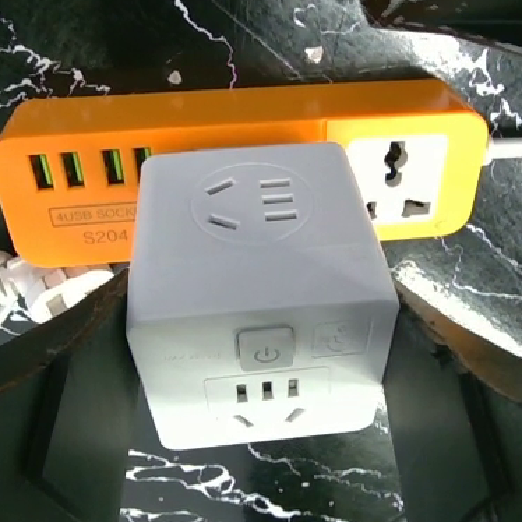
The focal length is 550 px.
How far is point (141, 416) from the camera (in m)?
0.276
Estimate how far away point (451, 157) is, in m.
0.182
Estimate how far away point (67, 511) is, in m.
0.087
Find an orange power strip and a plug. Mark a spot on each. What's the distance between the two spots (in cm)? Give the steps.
Orange power strip: at (67, 158), depth ~ 16.8 cm
Plug: at (263, 302), depth ~ 11.4 cm
Gap in the image plane ~ 7.1 cm
Depth gap = 16.8 - 11.4 = 5.4 cm
Distance = sqrt(gap in the image plane**2 + depth gap**2) = sqrt(7.1**2 + 5.4**2) = 8.9 cm
